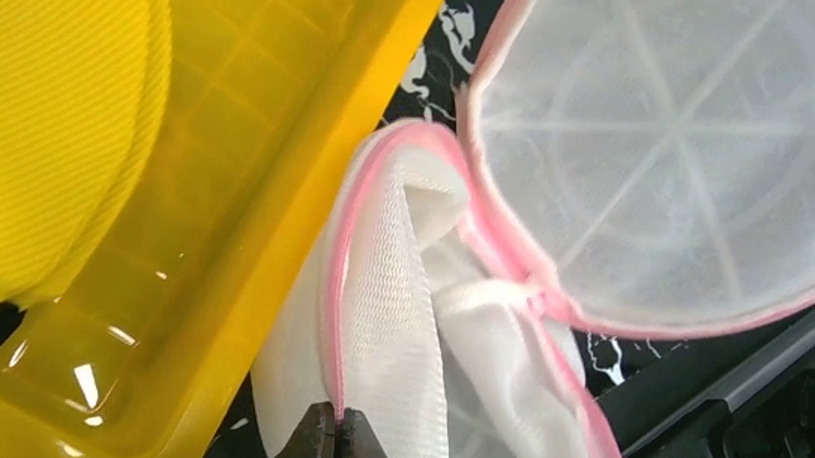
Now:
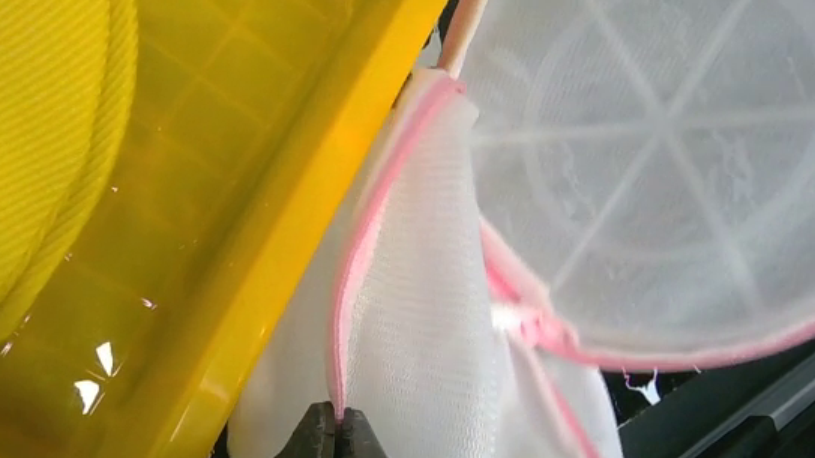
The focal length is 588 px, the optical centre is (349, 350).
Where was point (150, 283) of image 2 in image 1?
[171, 261]
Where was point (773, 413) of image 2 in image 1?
[727, 397]
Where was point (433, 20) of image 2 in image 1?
[421, 36]
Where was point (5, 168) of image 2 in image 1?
[65, 150]
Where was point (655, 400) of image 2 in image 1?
[619, 381]
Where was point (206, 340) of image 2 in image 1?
[234, 297]
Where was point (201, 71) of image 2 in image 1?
[216, 77]
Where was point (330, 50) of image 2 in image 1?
[328, 62]
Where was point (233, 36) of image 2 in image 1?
[243, 48]
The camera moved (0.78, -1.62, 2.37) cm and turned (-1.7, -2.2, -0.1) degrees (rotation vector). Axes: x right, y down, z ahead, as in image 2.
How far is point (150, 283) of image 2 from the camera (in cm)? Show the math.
In image 1: (171, 261)
Lens distortion: small
With the camera's turn undone = (171, 261) rotated by (1.7, 2.2, 0.1) degrees = (195, 244)
Shift in x = 195 - 150 = 45 px
Pixels from centre = 195 - 349 = -154 px
Depth = (focal length · move right - pixels from centre · move ahead) / shift = (588 · 0.78 - (-154) · 2.37) / 45 = (458.64 - (-364.98)) / 45 = 823.62 / 45 = 18.3 cm
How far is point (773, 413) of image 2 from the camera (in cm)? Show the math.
In image 1: (727, 397)
Lens distortion: small
With the camera's turn undone = (727, 397) rotated by (1.7, 2.2, 0.1) degrees = (759, 381)
Shift in y = 381 - 413 = -32 px
Pixels from centre = 381 - 350 = 31 px
Depth = (focal length · move down - pixels from centre · move ahead) / shift = (588 · (-1.62) - 31 · 2.37) / (-32) = (-952.56 - 73.47) / (-32) = -1026.03 / (-32) = 32.1 cm
